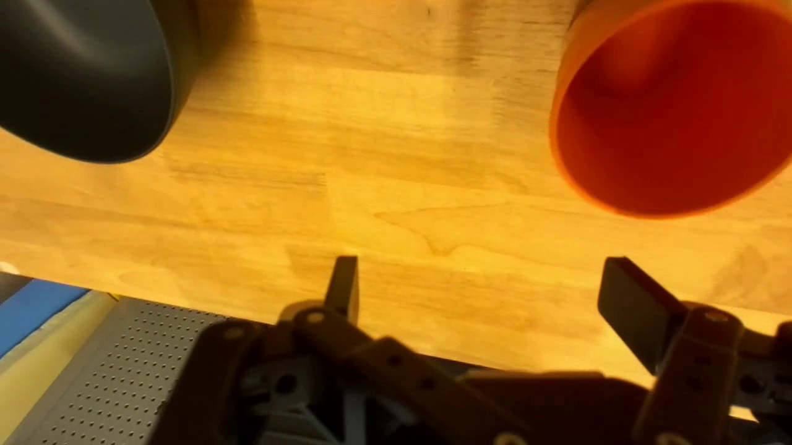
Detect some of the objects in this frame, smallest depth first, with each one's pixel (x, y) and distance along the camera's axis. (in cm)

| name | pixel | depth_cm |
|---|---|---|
| dark gray bowl | [98, 81] | 29.4 |
| gray perforated metal panel | [112, 391] | 97.6 |

